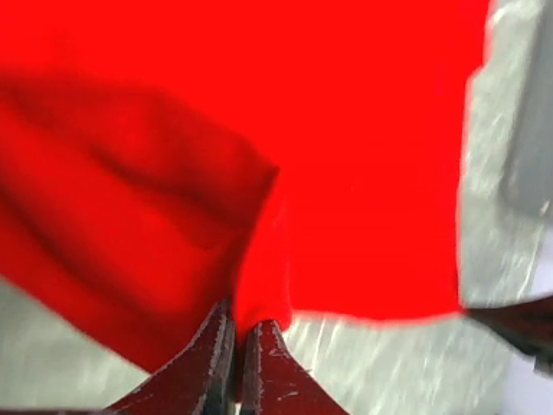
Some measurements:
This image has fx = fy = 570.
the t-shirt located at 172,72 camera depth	27.6 centimetres.
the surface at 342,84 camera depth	38.5 centimetres.
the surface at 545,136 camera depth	70.9 centimetres.
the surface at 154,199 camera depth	25.1 centimetres.
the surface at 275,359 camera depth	10.0 centimetres.
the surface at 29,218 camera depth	22.4 centimetres.
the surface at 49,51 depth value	23.0 centimetres.
